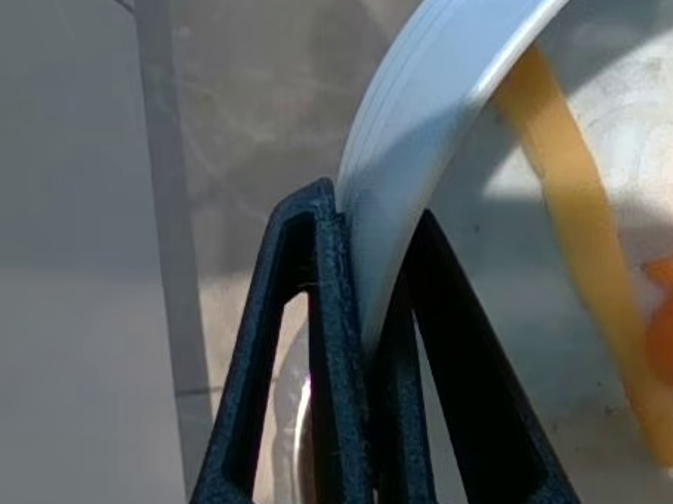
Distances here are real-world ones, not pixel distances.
Operator: dist pixel (8, 192) to pixel (283, 14)? Roughly is fine.
Robot: Approximately 30 cm.
Operator: dist pixel (68, 235) to pixel (184, 302)? Roughly is fine.
Robot: Approximately 16 cm.
Operator: dist pixel (355, 5) to pixel (18, 262)? Roughly is fine.
Robot: Approximately 34 cm.
Operator: camera to pixel (184, 302) distance pls
Roughly is fine.
Robot: I'd say 67 cm.
Operator: Checking: how far is pixel (59, 348) from my camera right now? Roughly is fine.
Robot: About 49 cm from the camera.
Operator: Identify whichever of pixel (355, 5) and pixel (18, 262) lies farther from the camera.
Robot: Pixel (355, 5) lies farther out.
Operator: Can you see whether pixel (8, 192) or pixel (283, 14) is farther from the camera?
Robot: Pixel (283, 14) is deeper.
